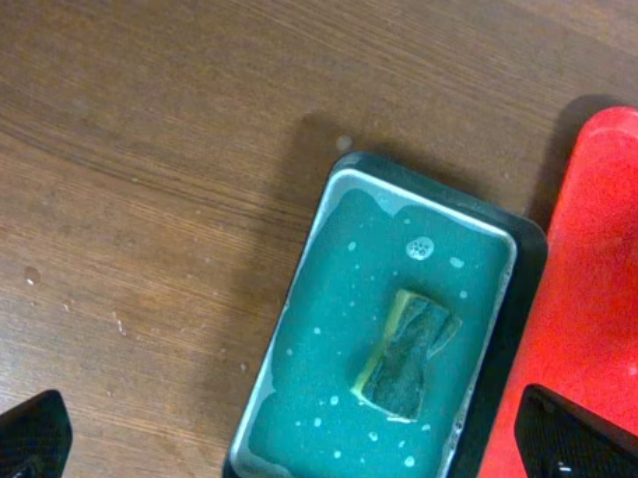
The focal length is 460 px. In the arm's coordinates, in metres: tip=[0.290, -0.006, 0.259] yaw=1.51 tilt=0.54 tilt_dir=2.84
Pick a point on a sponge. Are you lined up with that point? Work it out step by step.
Sponge: at (410, 354)
Where the gripper would land: (246, 316)
Error right in the image: about 0.130 m
Error up in the image: about -0.029 m
Image right, in the arm's axes = (cos(yaw), sin(yaw)) = (cos(1.51), sin(1.51)) = (0.061, 0.998)
Image up, in the arm's axes = (-sin(yaw), cos(yaw)) = (-0.998, 0.061)
Move = error right * image right + error up * image up = 0.130 * (0.061, 0.998) + (-0.029) * (-0.998, 0.061) = (0.037, 0.128) m
New position = tip + move = (0.290, -0.006) + (0.037, 0.128) = (0.327, 0.122) m
Distance to move = sqrt(0.037^2 + 0.128^2) = 0.133 m
Lined up (within 0.02 m)? 0.133 >= 0.02, so no
